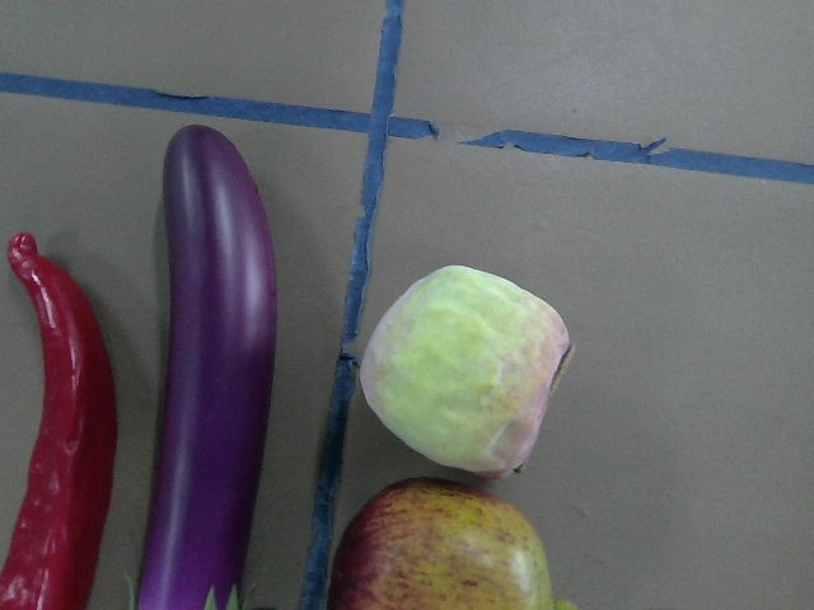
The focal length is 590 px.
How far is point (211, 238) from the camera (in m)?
0.238
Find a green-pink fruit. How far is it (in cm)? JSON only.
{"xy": [464, 356], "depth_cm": 18.8}
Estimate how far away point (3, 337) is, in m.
0.262
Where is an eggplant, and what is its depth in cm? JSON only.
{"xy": [219, 235], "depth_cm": 23.9}
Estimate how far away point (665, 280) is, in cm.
27.2
